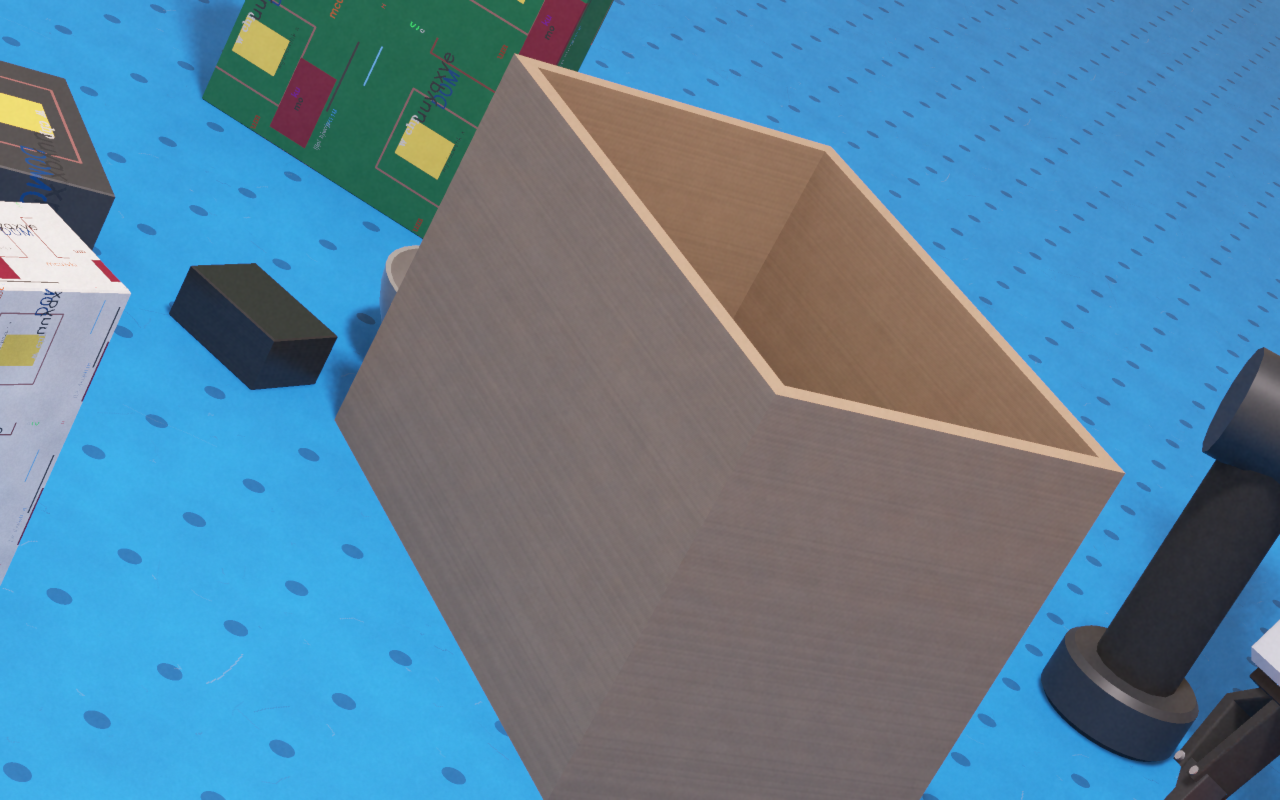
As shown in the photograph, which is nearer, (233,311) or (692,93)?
(233,311)

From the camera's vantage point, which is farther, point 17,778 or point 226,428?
point 226,428

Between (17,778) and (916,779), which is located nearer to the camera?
(17,778)

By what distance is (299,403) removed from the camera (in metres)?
1.435

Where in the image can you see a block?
(252,325)

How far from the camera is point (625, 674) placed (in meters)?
1.191

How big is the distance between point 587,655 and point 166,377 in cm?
30.6

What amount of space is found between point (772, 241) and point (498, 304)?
8.16 inches

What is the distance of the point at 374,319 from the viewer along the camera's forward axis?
1.566 metres

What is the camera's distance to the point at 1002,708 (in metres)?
1.512

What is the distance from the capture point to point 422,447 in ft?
4.458

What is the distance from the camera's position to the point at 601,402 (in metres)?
1.237

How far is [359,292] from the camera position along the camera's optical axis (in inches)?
62.53

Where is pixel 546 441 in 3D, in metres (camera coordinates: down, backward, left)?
(0.019, -1.268, 0.043)

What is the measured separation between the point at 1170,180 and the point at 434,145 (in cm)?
119.4

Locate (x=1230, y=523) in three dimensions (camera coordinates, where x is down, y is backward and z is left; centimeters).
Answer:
(6.6, -148.6, -31.5)

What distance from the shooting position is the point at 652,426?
1201mm

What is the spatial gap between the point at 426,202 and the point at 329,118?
0.080 m
